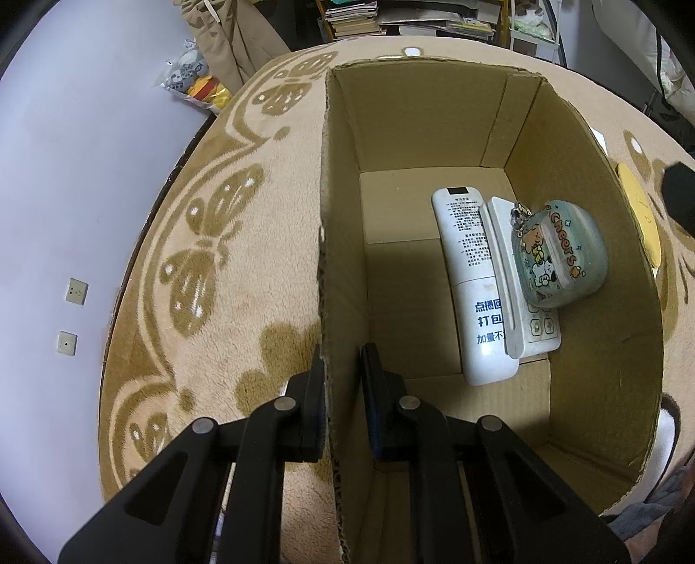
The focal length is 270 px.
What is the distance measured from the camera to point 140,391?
8.99 inches

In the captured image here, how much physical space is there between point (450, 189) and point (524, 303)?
0.333 ft

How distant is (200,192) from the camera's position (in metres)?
0.29

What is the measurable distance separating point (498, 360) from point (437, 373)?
0.04 metres

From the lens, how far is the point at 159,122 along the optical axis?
736mm

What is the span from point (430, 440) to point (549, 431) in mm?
162

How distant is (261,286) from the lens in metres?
0.22

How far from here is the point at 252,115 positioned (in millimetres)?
318

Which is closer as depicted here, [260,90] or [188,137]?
[260,90]

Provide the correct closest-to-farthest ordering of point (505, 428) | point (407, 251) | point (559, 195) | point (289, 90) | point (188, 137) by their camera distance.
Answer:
point (505, 428)
point (559, 195)
point (407, 251)
point (289, 90)
point (188, 137)

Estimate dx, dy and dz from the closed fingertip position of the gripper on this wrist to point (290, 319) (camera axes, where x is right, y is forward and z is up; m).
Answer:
(-0.041, 0.073, 0.007)

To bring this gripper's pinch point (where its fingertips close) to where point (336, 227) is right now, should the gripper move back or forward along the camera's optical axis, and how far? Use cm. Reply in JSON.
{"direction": "back", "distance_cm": 2.6}

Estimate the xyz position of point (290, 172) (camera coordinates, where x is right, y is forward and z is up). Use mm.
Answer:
(-54, 250, 111)

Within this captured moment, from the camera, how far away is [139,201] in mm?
800

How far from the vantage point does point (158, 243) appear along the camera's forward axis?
0.29 meters

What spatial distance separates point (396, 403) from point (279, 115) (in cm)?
35.2

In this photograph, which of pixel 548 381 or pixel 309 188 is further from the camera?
pixel 309 188

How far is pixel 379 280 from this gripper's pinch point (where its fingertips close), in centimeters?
7.3

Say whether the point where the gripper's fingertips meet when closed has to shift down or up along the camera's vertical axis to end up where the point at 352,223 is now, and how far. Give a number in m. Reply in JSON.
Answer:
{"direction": "up", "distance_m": 0.068}

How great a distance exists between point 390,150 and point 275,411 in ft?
0.63

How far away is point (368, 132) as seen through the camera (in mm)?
170

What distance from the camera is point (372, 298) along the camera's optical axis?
185 mm

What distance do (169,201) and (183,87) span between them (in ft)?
2.69

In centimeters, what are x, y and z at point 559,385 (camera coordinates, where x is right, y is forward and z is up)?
(15.0, 13.2, -7.2)

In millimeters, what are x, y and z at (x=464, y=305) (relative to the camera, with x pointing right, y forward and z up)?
(77, 158, -14)

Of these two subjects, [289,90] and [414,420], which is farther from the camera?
[289,90]

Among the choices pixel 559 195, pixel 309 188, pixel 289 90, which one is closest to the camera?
pixel 559 195
